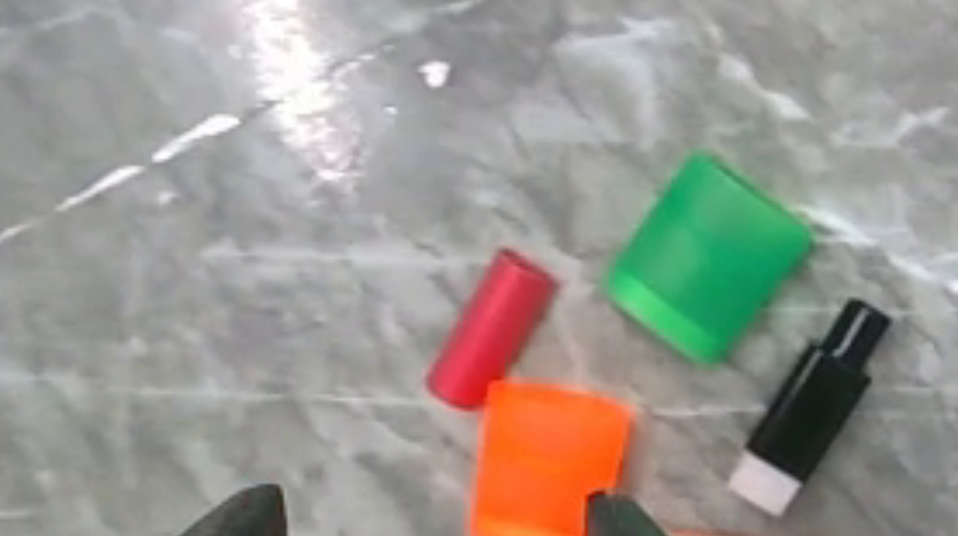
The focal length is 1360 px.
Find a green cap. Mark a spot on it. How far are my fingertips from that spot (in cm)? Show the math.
Where the fingertips would meet: pixel (426, 525), depth ≈ 14.9 cm
Green cap: pixel (714, 250), depth ≈ 24.1 cm
Forward = object depth − fingertip depth = 24.1 − 14.9 = 9.2 cm
Right of the fingertips ≈ 4.8 cm
Down from the fingertips ≈ -3.7 cm
Straight-line distance = √(forward² + right² + down²) = √(9.2² + 4.8² + (-3.7)²) = 11.0 cm
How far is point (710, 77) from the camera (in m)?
0.249
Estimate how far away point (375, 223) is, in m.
0.268
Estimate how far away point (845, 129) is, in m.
0.246
